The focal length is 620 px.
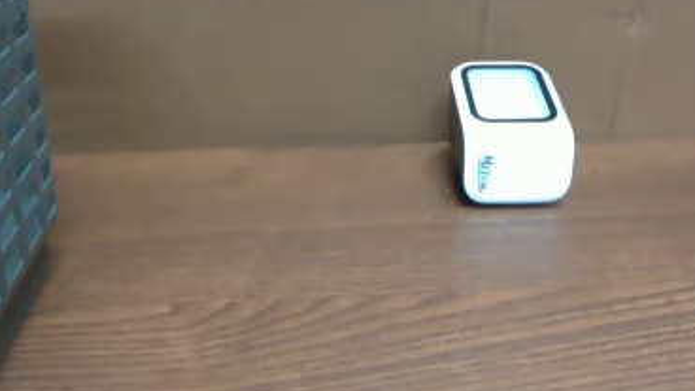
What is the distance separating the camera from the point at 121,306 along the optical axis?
39.7 centimetres

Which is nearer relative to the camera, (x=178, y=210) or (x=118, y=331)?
(x=118, y=331)

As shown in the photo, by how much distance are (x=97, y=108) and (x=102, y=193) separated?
11.5cm

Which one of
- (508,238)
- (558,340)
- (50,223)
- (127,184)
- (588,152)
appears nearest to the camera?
(558,340)

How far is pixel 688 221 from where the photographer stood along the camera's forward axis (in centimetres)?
48.1

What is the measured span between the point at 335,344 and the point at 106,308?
15.2 centimetres

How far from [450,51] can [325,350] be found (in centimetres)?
35.0

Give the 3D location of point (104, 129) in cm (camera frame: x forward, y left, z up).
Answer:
(61.8, 24.1, 6.5)

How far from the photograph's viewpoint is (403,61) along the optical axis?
1.965 ft

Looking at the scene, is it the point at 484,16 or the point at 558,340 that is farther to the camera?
the point at 484,16

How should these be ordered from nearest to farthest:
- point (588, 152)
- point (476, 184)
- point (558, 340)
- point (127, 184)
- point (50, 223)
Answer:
point (558, 340), point (50, 223), point (476, 184), point (127, 184), point (588, 152)

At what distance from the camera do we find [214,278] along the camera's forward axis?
0.424m

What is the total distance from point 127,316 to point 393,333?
16.8cm

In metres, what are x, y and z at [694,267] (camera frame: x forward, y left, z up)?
(0.427, -0.247, -0.051)

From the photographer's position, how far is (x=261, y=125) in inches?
24.58

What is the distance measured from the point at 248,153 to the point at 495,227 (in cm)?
25.8

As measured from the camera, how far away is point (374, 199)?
20.62 inches

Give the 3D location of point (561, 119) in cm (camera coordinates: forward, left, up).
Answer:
(49.9, -17.5, 6.1)

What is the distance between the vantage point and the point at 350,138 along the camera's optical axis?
634 mm

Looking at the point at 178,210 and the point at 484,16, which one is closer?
the point at 178,210

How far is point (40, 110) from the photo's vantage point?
408mm

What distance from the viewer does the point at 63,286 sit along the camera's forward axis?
16.43 inches

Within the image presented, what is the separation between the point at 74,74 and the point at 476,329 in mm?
450
